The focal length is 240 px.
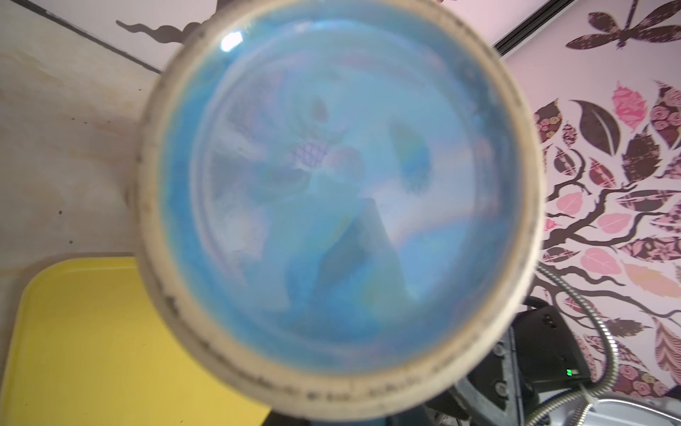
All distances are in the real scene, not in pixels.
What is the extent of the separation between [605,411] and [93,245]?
59.0cm

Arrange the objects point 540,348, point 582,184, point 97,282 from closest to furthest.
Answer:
1. point 540,348
2. point 97,282
3. point 582,184

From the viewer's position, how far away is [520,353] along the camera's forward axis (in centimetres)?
22.3

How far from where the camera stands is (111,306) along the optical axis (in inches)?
9.91

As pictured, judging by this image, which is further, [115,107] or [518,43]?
[518,43]

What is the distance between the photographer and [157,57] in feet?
1.521

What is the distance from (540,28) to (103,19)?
1.041 m

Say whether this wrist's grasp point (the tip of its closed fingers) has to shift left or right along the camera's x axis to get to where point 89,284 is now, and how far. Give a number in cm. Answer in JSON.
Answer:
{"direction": "left", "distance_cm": 26.5}

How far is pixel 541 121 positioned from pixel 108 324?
953 mm

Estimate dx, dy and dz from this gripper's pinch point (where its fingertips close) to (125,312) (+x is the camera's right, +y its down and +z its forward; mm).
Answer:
(-237, 60, 163)

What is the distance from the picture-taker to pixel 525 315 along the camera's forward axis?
0.236 m

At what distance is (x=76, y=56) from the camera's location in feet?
1.145

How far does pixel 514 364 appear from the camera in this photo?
0.172m

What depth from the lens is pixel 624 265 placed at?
0.529m

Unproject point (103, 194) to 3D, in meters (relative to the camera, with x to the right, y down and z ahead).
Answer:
(-0.301, -0.010, 0.295)

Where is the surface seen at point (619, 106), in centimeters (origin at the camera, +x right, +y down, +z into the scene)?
(66.5, -21.8, 57.2)

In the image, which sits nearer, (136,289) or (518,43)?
(136,289)

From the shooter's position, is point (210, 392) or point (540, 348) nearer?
point (540, 348)

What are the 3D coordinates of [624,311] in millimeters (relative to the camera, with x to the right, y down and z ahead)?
(612, 222, 519)

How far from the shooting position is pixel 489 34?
69.6 cm

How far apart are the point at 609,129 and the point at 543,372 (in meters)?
0.669

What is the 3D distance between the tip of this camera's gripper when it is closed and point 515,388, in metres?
0.154

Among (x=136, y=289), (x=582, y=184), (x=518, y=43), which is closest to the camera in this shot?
(x=136, y=289)

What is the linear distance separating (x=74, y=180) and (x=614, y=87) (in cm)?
105.8

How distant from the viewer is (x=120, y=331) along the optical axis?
248 millimetres

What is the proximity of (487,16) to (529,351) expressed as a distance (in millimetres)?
778

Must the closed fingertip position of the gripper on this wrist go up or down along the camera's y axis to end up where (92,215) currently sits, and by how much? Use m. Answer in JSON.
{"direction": "up", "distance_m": 0.037}
